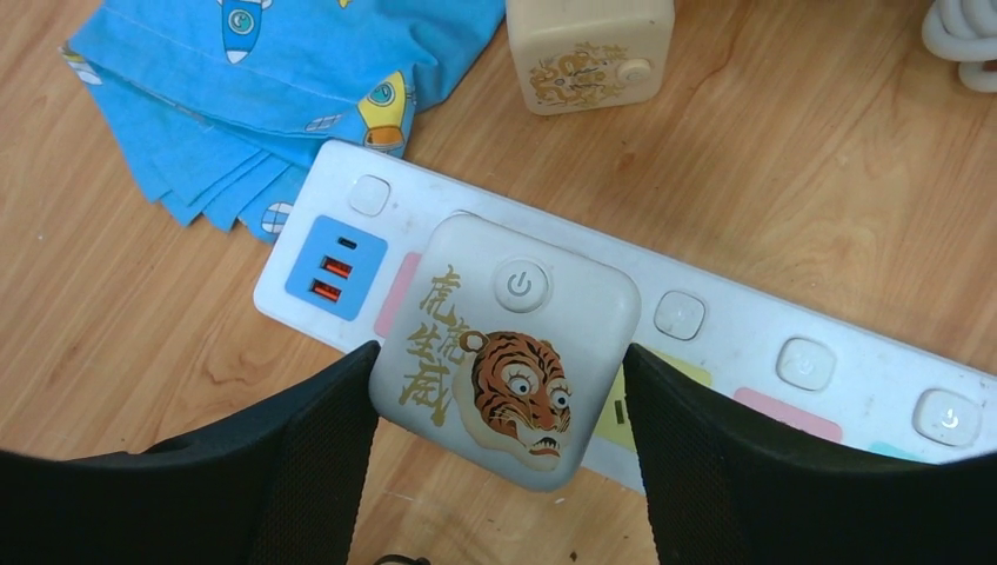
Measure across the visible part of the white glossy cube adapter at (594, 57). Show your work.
Real size: about 5.7 cm
Edges: (513, 57), (666, 57)
Size in the image = 666 - 513 = 153 px
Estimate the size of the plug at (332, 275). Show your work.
Real size: about 3.3 cm
Edges: (318, 306), (354, 228)
Size in the image = sqrt((354 - 318)^2 + (306 - 228)^2) = 86 px
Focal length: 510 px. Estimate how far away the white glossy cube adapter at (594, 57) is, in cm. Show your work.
Depth = focal length * real size / size in the image = 510 * 5.7 / 153 = 19.0 cm
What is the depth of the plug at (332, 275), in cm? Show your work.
Depth = focal length * real size / size in the image = 510 * 3.3 / 86 = 19.6 cm
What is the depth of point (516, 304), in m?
0.121
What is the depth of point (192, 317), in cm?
23.9
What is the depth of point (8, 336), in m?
0.255
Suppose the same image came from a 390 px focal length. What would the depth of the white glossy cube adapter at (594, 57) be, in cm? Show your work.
Depth = focal length * real size / size in the image = 390 * 5.7 / 153 = 14.5 cm
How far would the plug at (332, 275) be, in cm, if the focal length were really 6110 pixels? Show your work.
Depth = focal length * real size / size in the image = 6110 * 3.3 / 86 = 234.5 cm
